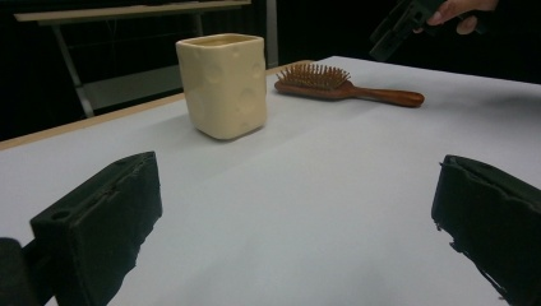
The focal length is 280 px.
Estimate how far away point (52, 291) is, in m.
0.060
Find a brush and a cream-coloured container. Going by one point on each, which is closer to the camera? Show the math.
Brush: pixel (309, 79), depth: about 45.2 cm
Cream-coloured container: pixel (222, 58), depth: about 28.6 cm
Comparison: 28.6 < 45.2
Closer: cream-coloured container
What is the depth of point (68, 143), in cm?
35.4
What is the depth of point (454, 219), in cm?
8.1
